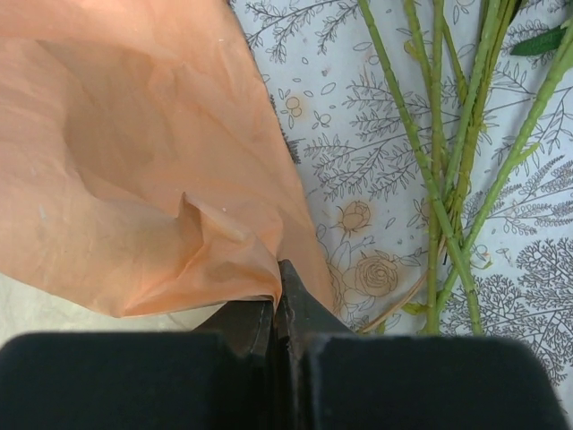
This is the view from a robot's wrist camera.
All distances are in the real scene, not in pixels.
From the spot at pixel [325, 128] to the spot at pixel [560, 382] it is 20 centimeters.
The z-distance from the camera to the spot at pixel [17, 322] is 33 centimeters.
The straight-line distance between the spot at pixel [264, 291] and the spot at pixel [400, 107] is 17 centimeters.
